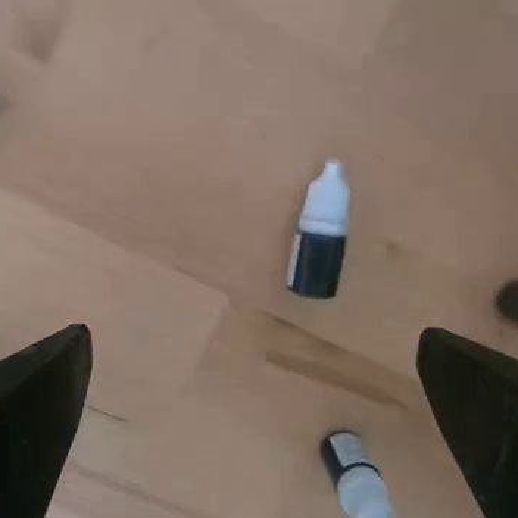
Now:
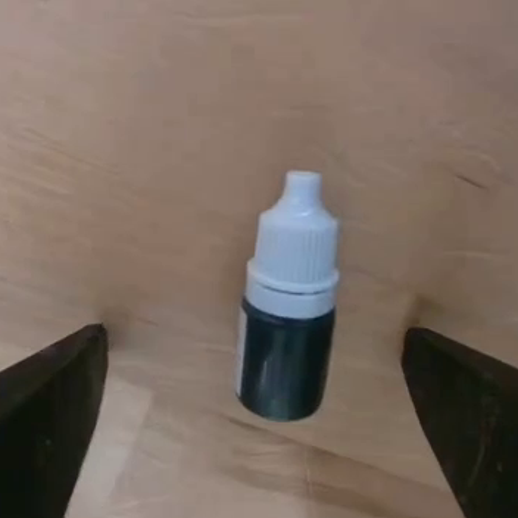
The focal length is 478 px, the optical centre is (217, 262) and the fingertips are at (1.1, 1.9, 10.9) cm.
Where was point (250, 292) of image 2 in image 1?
[301, 223]
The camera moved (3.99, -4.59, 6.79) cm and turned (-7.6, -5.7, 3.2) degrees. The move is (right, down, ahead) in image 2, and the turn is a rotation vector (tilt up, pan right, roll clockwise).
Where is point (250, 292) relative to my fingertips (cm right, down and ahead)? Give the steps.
Match in image 1: (301, 223)
Lens distortion: small
Corrected for the turn = (301, 223) rotated by (7.6, 5.7, -3.2) degrees = (349, 150)
Shift in y = 150 - 292 = -142 px
Pixels from centre = 150 - 262 = -112 px
Depth = (focal length * move down - pixels from centre * move ahead) / shift = (478 * (-4.59) - (-112) * 6.79) / (-142) = (-2194.02 - (-760.48)) / (-142) = -1433.54 / (-142) = 10.1 cm
Right of the camera = (x - centre x) * depth / focal length = (250 - 217) * 10.1 / 478 = 0.7 cm
Down from the camera = (y - centre y) * depth / focal length = (292 - 262) * 10.1 / 478 = 0.6 cm
From the fingertips = (right, down, depth) - fingertips = (0.7, 0.6, 10.1) - (1.1, 1.9, 10.9) = (-0.4, -1.3, -0.8) cm
Would closing now pinch that exact spot? maybe
